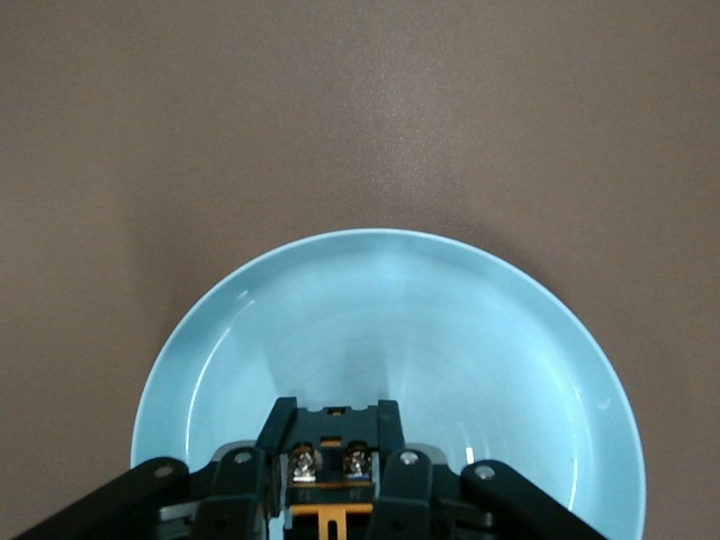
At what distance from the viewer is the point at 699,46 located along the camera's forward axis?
0.159 meters

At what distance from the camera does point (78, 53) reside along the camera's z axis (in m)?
0.178

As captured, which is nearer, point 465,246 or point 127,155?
point 465,246

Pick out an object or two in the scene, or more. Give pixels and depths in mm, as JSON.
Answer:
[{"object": "orange switch", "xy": [329, 461], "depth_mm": 132}]

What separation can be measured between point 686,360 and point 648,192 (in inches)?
2.58

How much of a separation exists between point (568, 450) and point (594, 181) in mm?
102

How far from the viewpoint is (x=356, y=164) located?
0.171 metres

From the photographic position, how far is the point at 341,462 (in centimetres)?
13.2

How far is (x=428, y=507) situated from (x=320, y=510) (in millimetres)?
48

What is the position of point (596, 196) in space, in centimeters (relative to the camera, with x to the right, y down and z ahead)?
(8.9, -3.0, 16.5)

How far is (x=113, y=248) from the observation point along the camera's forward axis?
18.1 cm

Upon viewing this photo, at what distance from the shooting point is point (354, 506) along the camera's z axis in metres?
0.127

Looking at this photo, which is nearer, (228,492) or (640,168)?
(228,492)

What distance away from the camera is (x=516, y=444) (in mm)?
166

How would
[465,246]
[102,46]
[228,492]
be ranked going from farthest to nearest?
[102,46]
[465,246]
[228,492]

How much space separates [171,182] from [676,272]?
0.660ft

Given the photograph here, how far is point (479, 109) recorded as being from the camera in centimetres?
16.6

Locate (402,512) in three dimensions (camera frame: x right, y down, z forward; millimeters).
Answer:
(8, 49, 89)
